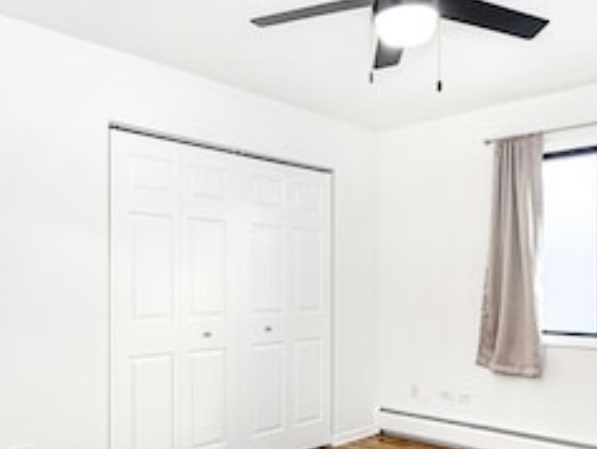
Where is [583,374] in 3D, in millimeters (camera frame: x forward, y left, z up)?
(4284, -1889, -1005)

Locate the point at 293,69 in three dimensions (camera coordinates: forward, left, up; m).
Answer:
(4.11, 0.03, 0.92)

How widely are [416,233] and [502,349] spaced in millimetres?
1184

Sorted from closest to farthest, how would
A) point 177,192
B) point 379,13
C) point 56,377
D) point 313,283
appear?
point 379,13 < point 56,377 < point 177,192 < point 313,283

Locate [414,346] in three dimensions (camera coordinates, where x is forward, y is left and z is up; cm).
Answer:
(525, -94, -100)

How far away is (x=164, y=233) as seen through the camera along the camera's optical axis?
4035 mm

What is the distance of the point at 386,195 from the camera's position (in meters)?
5.55

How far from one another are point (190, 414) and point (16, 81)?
2.15 m

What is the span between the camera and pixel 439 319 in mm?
5112

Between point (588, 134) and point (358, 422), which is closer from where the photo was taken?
point (588, 134)

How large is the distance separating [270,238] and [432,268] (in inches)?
53.7

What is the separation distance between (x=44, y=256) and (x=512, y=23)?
246 cm

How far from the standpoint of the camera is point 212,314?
4275 mm

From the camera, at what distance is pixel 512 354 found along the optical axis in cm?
456

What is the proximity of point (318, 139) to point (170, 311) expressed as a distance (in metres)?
1.83

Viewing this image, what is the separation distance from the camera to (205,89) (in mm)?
4279

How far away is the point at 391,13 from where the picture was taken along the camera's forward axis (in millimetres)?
2403

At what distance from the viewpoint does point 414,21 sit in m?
2.41

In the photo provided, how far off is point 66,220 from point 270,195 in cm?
158

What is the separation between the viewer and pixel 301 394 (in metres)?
4.83

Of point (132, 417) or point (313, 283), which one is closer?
point (132, 417)

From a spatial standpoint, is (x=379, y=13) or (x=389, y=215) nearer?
(x=379, y=13)

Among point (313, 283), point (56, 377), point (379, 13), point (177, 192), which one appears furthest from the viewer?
point (313, 283)
